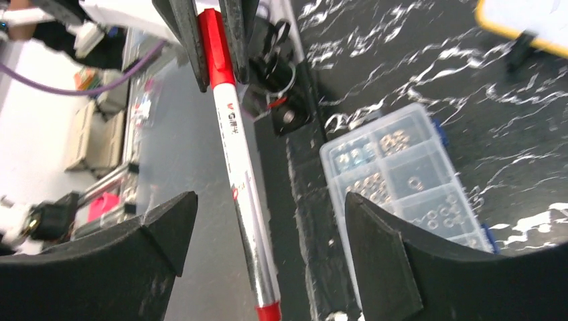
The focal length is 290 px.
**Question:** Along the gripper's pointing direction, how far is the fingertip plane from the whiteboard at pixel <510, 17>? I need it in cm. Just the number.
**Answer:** 22.9

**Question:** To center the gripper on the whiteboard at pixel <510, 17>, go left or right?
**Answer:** right

